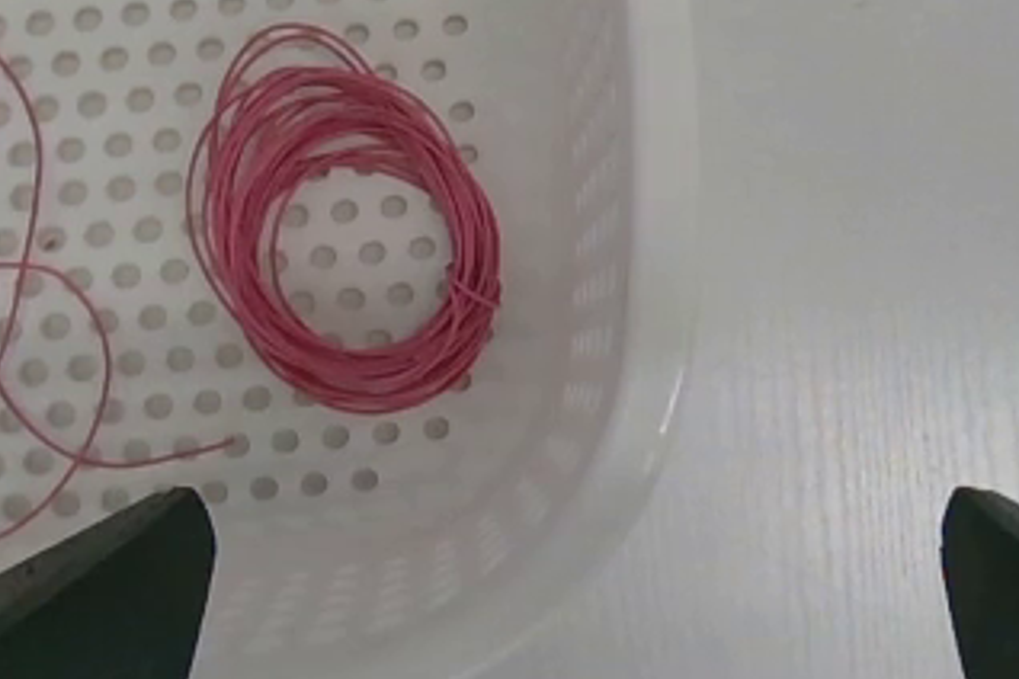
Query: Where, left or right, would the tight pink coil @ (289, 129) be in a left-right mirrored copy of the picture?
(A) left
(B) right
Result: (B) right
Query: If something struck the tight pink coil on its left as seen in the photo, would the tight pink coil move toward the middle or the edge of the frame?
(A) the edge
(B) the middle
Result: (B) the middle
